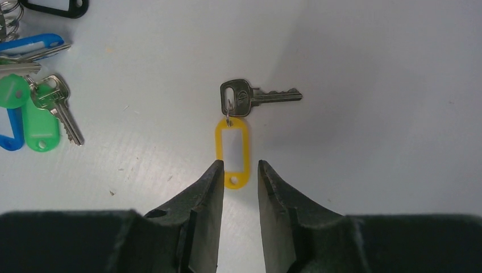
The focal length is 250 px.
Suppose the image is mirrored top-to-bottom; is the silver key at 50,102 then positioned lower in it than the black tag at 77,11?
no
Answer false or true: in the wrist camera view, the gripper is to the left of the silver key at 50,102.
false
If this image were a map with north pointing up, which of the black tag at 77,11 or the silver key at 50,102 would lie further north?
the black tag
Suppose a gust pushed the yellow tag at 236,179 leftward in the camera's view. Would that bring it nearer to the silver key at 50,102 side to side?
yes
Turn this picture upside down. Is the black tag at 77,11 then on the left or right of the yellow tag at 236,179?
right
